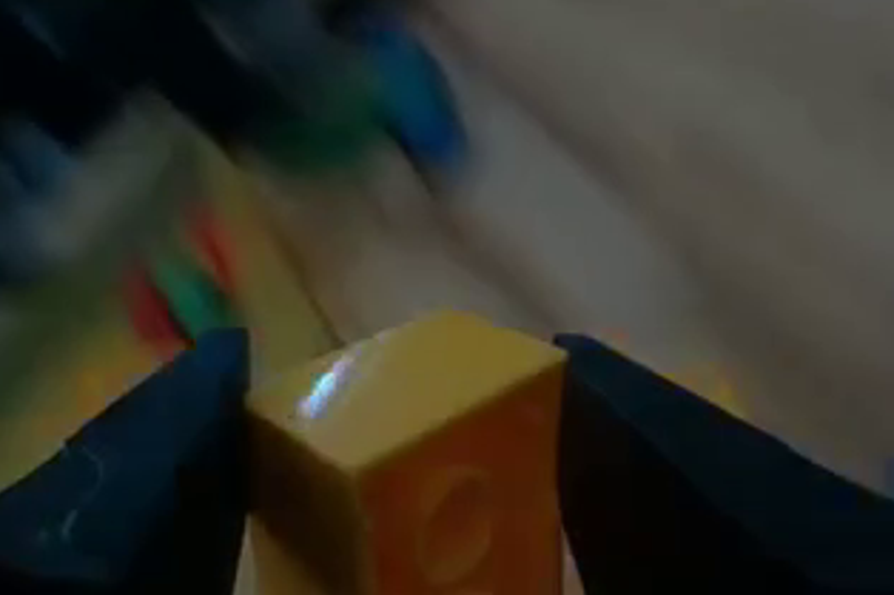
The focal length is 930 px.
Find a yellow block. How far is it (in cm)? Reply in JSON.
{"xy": [408, 545], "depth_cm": 8.5}
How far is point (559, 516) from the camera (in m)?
0.096
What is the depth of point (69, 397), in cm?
57.6
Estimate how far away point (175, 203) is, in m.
0.578
